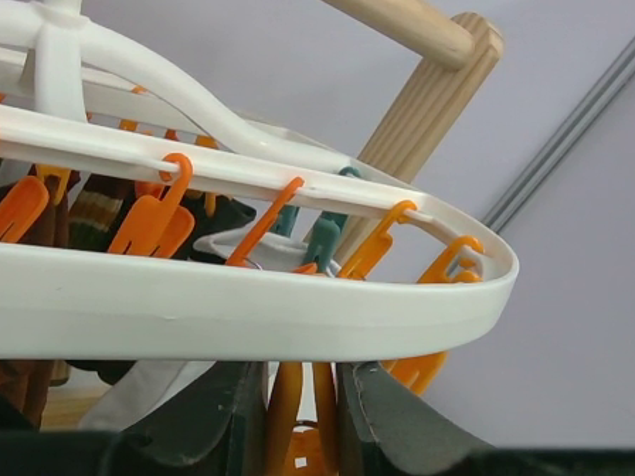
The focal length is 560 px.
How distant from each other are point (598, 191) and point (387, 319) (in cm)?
90.6

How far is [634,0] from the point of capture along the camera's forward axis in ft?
2.656

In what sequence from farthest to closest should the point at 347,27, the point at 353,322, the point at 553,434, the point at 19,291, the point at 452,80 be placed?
the point at 553,434 > the point at 347,27 > the point at 452,80 > the point at 353,322 > the point at 19,291

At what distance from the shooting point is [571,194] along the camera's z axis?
0.927 meters

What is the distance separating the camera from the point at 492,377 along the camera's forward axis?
979 millimetres

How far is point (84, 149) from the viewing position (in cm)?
15.5

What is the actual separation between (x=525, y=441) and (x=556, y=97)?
559mm

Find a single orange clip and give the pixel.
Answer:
[294, 471]

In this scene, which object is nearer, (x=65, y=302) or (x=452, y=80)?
(x=65, y=302)

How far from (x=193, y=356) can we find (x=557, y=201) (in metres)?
0.951

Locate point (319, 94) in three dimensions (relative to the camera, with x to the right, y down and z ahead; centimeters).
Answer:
(0.2, -16.2, 63.7)

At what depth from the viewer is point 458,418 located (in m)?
1.014

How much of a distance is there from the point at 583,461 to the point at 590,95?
3.250ft

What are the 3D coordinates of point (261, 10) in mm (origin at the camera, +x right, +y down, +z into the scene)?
(-54, -217, 538)

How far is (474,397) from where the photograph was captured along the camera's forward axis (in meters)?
0.997

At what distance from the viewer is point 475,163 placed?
2.902 feet

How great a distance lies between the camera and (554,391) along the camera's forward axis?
0.897 metres

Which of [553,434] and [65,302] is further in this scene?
[553,434]
